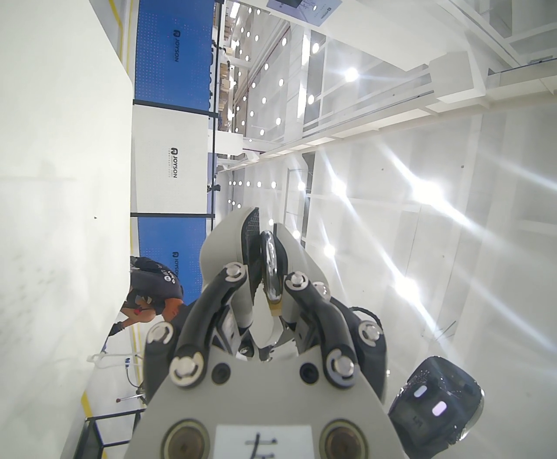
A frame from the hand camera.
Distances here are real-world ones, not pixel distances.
What is the distance between pixel (311, 79) and pixel (297, 108), measured point to point?
0.71m.
Please compute the straight-line distance between pixel (169, 213) and pixel (421, 189).
4.56m.
How much distance separates the camera from pixel (367, 164)?
4.54m.
What's the range from the camera to pixel (432, 57)?
3.20m.
